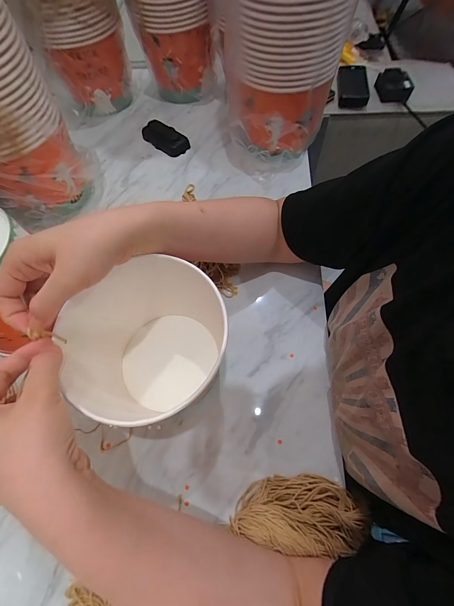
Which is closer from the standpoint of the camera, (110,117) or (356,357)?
(356,357)

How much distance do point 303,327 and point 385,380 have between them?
145 millimetres

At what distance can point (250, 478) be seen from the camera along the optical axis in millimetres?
317

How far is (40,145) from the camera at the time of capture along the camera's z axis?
383mm

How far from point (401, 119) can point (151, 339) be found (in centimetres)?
84.6

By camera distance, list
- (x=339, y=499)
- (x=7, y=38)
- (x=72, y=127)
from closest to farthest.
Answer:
(x=339, y=499) → (x=7, y=38) → (x=72, y=127)

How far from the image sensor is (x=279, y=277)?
432 mm

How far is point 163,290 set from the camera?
39.0cm

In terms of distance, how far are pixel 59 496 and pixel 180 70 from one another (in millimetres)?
721

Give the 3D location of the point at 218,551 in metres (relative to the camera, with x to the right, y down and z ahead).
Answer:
(-0.007, 0.194, 0.216)

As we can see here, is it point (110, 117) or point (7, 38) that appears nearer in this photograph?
point (7, 38)

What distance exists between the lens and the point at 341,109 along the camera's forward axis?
0.71 meters

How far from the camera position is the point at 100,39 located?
51.6 centimetres

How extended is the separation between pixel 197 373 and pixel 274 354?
0.350 ft

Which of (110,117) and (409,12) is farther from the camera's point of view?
(409,12)

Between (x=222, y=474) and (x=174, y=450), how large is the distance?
0.06 metres

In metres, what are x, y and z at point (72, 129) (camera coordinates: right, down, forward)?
(-0.350, -0.392, 0.626)

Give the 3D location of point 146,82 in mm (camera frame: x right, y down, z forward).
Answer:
(-193, -530, 667)

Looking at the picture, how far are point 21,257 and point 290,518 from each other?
13.58 inches

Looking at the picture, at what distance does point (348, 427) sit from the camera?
0.979 ft

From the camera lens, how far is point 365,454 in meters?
0.28

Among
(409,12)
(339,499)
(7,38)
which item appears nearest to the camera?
(339,499)

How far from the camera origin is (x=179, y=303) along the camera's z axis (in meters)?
0.40
